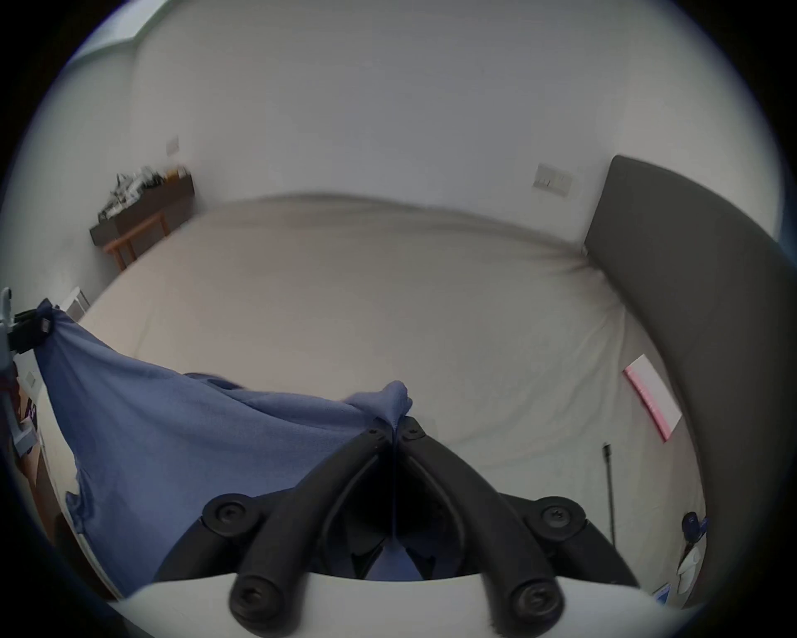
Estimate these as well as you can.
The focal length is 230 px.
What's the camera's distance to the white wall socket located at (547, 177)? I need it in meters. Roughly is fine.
Roughly 0.76 m.

